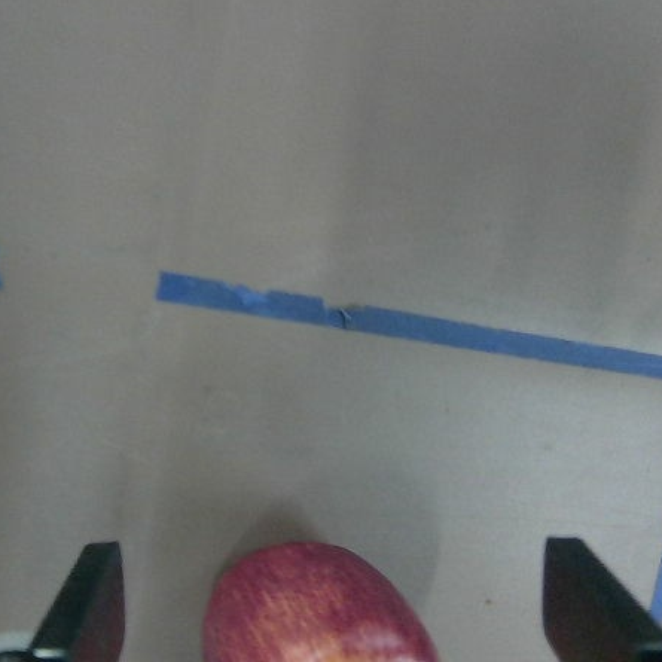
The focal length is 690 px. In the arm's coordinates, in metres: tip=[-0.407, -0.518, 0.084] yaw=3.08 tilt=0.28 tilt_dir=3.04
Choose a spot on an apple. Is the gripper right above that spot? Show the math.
Apple: at (319, 606)
Going straight down, the gripper lands at: (240, 436)
Offset right in the image ≈ 0.015 m
Offset up in the image ≈ -0.043 m
Image right, in the arm's axes = (cos(yaw), sin(yaw)) = (cos(3.08), sin(3.08)) = (-0.998, 0.062)
Image up, in the arm's axes = (-sin(yaw), cos(yaw)) = (-0.062, -0.998)
Move = offset right × image right + offset up × image up = 0.015 × (-0.998, 0.062) + (-0.043) × (-0.062, -0.998) = (-0.012, 0.044) m
Goal = tip + move = (-0.407, -0.518) + (-0.012, 0.044) = (-0.419, -0.474) m
Distance to move = √((-0.012)² + 0.044²) = 0.046 m
Lined up (within 0.02 m)? 0.046 ≥ 0.02, so no
